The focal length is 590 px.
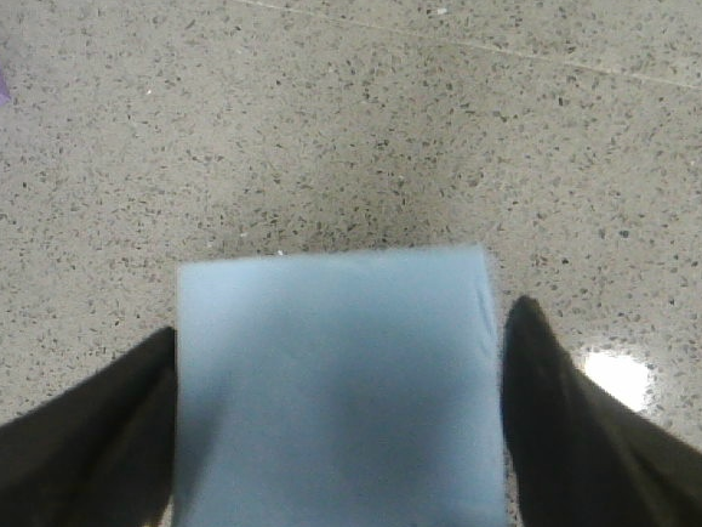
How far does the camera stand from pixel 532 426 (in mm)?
102

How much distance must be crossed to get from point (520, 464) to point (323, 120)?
0.175m

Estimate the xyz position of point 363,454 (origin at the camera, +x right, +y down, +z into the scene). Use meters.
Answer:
(0.002, 0.031, 0.099)

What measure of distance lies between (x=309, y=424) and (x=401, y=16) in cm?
20.2

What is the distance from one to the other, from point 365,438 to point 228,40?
21.7 cm

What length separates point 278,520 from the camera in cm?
9.8

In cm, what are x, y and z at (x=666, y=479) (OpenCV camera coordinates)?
(3.7, 2.5, 7.0)

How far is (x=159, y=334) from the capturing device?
106 millimetres

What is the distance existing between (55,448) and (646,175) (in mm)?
212

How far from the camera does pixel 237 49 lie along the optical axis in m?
0.263

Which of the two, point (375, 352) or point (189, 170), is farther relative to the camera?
point (189, 170)

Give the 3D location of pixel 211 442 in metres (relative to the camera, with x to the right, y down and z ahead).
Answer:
(-0.023, 0.029, 0.099)

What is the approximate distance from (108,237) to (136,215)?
15mm

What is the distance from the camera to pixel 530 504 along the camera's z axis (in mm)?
103

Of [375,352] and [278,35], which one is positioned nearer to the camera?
[375,352]

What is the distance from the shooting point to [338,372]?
0.101 meters

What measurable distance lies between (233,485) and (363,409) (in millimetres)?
24

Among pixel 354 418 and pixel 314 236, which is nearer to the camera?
pixel 354 418

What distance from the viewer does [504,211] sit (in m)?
0.225

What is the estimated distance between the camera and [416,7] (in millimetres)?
250

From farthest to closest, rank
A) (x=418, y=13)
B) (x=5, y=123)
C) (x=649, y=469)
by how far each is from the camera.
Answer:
(x=5, y=123) > (x=418, y=13) > (x=649, y=469)

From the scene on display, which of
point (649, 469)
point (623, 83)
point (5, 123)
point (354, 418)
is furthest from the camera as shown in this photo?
point (5, 123)

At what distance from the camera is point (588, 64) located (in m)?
0.231
